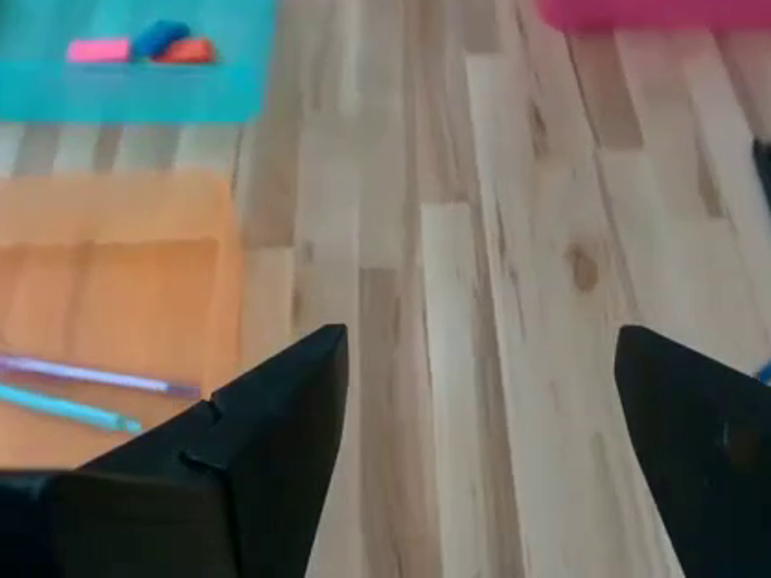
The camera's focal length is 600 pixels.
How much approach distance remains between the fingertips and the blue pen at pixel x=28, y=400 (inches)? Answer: It's 7.8 in.
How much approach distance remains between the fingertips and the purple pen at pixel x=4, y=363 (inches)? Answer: It's 8.5 in.
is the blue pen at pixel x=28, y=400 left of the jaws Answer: yes
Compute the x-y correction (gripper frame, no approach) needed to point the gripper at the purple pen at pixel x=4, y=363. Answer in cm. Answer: It's 27.6 cm left and 13.1 cm down.
